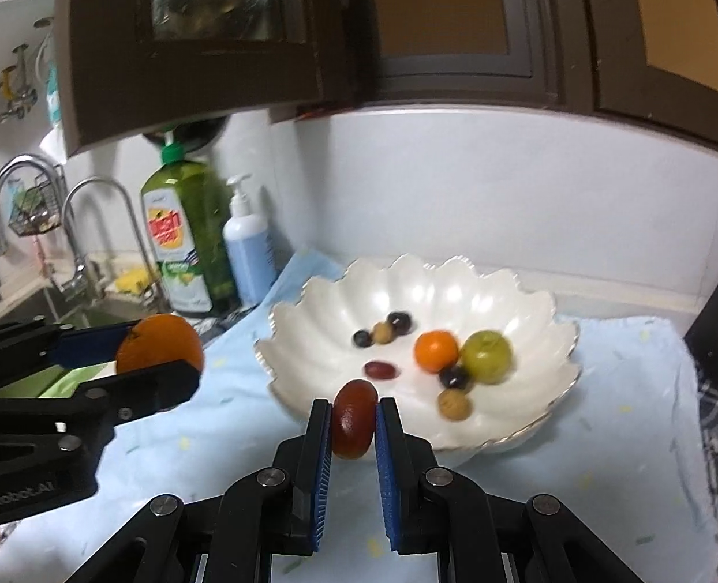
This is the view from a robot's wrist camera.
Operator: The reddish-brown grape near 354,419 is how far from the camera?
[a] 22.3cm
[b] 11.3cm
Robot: b
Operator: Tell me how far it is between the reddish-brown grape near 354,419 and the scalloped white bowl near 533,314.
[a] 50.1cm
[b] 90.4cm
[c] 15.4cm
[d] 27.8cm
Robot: d
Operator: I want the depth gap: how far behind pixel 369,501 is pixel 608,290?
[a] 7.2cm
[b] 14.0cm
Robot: b
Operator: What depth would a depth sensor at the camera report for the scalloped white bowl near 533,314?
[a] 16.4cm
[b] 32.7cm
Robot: b
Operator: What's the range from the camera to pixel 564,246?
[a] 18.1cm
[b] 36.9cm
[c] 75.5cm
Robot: b
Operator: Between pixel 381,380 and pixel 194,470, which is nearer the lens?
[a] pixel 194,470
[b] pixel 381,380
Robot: a
